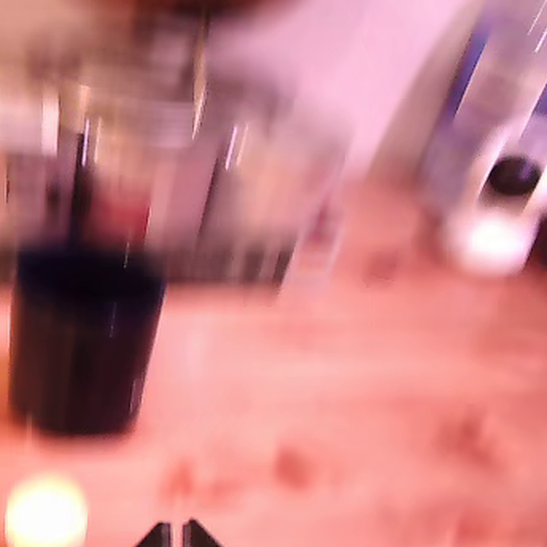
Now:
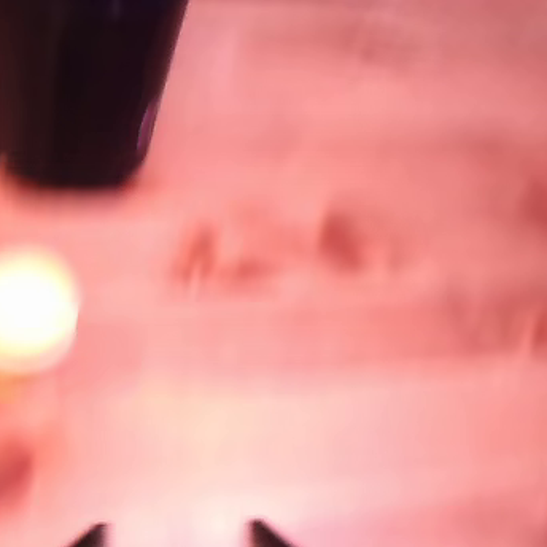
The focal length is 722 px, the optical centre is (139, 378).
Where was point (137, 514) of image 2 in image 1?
out of view
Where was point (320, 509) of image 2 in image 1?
out of view
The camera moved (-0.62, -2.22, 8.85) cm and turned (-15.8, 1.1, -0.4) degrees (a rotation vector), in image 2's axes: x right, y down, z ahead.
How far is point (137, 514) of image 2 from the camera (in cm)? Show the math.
In image 1: out of view, so can't triangulate
Estimated depth ≈ 25.4 cm
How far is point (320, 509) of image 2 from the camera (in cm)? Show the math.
In image 1: out of view, so can't triangulate
Estimated depth ≈ 26.7 cm
